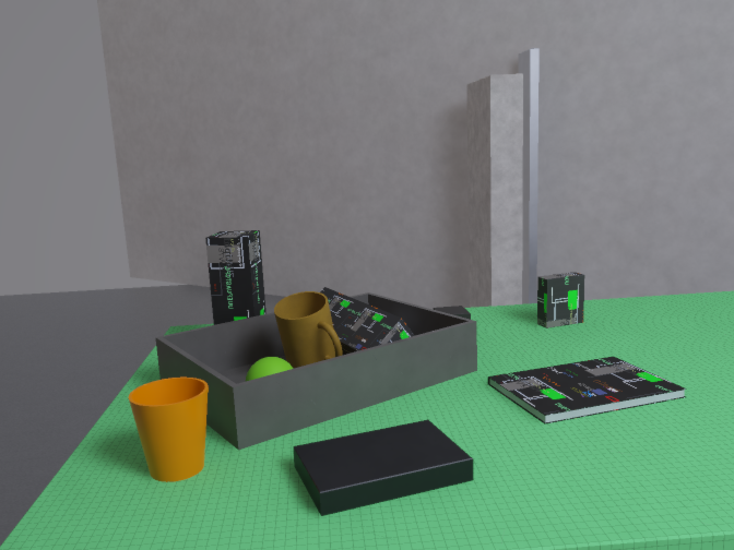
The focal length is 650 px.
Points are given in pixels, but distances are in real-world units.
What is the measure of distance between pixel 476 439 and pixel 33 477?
2133 mm

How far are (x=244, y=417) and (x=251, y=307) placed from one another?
31.8cm

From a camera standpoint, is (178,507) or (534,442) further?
(534,442)

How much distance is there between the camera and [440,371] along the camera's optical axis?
90.4 cm

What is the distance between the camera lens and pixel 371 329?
2.941ft

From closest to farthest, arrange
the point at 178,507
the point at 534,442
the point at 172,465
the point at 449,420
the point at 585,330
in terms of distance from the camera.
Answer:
1. the point at 178,507
2. the point at 172,465
3. the point at 534,442
4. the point at 449,420
5. the point at 585,330

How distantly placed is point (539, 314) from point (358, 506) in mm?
650

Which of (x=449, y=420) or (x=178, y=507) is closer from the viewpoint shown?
(x=178, y=507)

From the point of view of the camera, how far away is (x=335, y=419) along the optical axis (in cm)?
80.1

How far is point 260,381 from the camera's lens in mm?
735

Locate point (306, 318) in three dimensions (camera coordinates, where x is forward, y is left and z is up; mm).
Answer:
(872, 82, -59)

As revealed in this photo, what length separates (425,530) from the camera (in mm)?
566

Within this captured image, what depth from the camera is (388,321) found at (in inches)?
35.01

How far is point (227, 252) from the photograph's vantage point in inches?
39.73

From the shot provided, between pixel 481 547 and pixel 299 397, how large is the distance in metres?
0.299

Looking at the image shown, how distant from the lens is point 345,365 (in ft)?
2.636

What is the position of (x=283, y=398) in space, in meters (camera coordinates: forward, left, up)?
(0.756, 0.098, -0.145)
